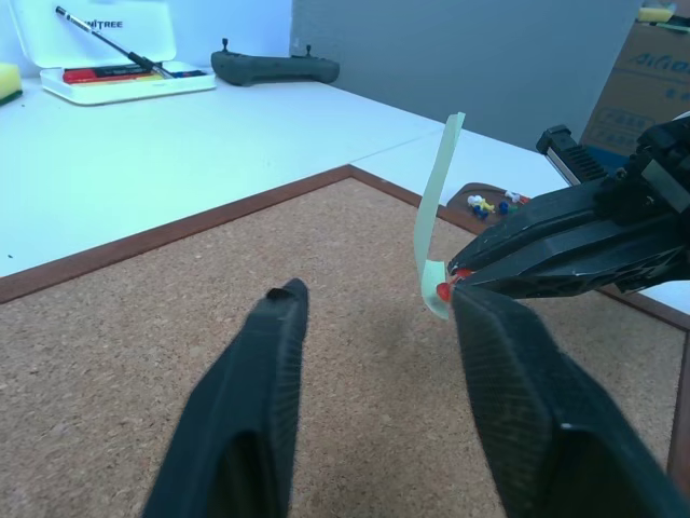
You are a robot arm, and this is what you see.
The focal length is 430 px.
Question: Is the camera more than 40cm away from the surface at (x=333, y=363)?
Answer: Nope.

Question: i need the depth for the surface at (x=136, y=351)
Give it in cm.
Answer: 18cm.

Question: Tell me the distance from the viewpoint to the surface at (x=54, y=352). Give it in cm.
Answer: 17cm.

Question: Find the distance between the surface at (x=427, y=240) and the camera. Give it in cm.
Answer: 15cm.

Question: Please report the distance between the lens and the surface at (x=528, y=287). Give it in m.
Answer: 0.13m.

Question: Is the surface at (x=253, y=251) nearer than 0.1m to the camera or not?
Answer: Nope.

